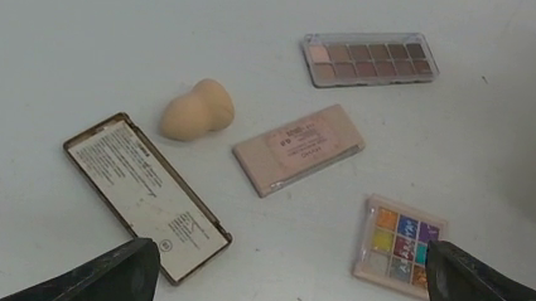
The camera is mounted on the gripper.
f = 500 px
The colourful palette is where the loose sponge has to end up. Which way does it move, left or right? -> Right
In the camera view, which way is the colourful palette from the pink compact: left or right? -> Right
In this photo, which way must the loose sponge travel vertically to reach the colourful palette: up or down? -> Down
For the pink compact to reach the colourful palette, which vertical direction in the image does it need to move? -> Down
